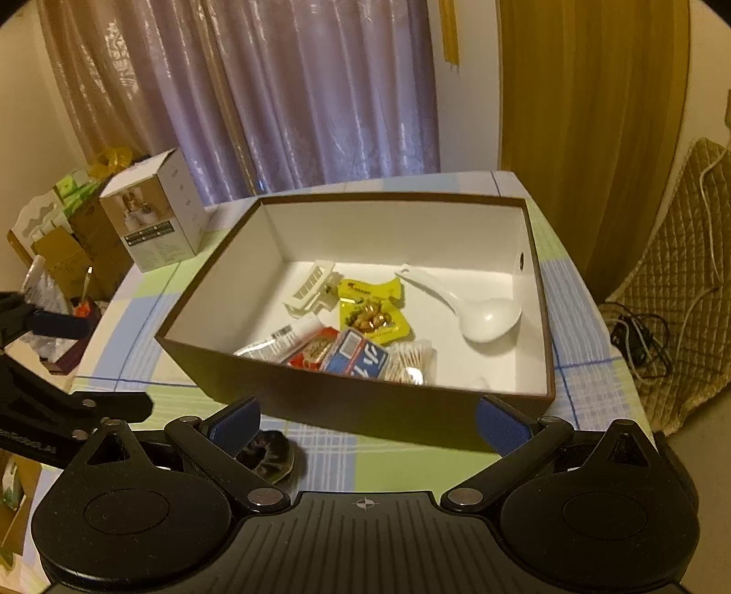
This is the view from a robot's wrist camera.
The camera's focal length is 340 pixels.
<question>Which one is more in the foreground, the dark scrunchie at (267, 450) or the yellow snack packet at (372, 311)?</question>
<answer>The dark scrunchie is closest.</answer>
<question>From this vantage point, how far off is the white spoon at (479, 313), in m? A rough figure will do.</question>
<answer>About 0.37 m.</answer>
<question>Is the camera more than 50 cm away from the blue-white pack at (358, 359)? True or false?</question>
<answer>false</answer>
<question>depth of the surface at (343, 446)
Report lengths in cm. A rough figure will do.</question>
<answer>Roughly 31 cm.</answer>
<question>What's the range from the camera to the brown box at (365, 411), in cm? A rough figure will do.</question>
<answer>Roughly 27 cm from the viewpoint.</answer>
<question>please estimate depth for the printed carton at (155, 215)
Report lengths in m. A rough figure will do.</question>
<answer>Maybe 0.49 m.</answer>
